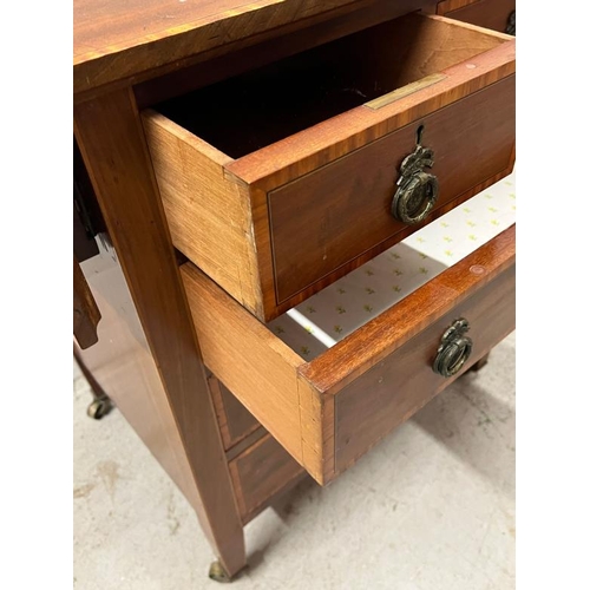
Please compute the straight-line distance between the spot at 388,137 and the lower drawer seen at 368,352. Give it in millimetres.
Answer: Around 188 millimetres.
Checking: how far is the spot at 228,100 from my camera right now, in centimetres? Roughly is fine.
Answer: Somewhere near 103 centimetres.
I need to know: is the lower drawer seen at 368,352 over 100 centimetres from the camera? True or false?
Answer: false
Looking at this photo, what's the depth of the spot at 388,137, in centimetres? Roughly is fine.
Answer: Roughly 77 centimetres from the viewpoint.
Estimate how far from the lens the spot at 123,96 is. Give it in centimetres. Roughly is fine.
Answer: Around 75 centimetres.
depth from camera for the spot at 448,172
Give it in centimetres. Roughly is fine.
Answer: Its depth is about 87 centimetres.
